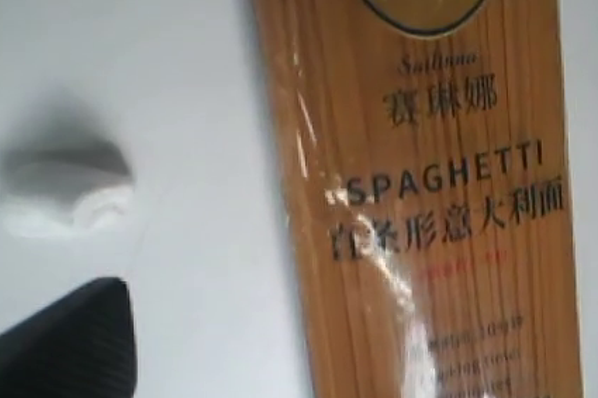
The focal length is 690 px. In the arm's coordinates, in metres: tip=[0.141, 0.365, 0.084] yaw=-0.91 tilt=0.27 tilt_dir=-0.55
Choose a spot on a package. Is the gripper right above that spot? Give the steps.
Package: at (427, 186)
Spot straight below the gripper: (288, 211)
Offset right in the image ≈ 0.040 m
Offset up in the image ≈ 0.009 m
Image right, in the arm's axes = (cos(yaw), sin(yaw)) = (cos(-0.91), sin(-0.91)) = (0.614, -0.790)
Image up, in the arm's axes = (-sin(yaw), cos(yaw)) = (0.790, 0.614)
Move = offset right × image right + offset up × image up = 0.040 × (0.614, -0.790) + 0.009 × (0.790, 0.614) = (0.032, -0.026) m
Target = tip + move = (0.141, 0.365) + (0.032, -0.026) = (0.173, 0.339) m
Length of the move = √(0.032² + (-0.026)²) = 0.041 m
Lined up (within 0.02 m)? 0.041 ≥ 0.02, so no
